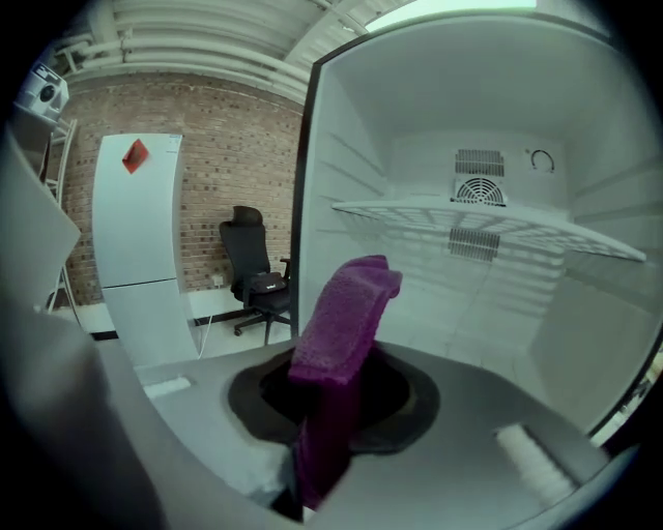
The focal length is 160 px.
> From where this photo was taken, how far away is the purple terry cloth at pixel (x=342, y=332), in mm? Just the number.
80
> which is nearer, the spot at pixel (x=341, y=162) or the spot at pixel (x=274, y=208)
spot at pixel (x=341, y=162)
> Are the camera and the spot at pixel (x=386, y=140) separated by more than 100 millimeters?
yes
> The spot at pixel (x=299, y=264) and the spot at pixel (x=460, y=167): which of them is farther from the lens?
spot at pixel (x=460, y=167)
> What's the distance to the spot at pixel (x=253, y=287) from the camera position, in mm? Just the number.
1027
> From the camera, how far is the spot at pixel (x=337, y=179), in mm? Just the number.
179
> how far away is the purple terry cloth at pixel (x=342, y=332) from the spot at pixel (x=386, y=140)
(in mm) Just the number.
336
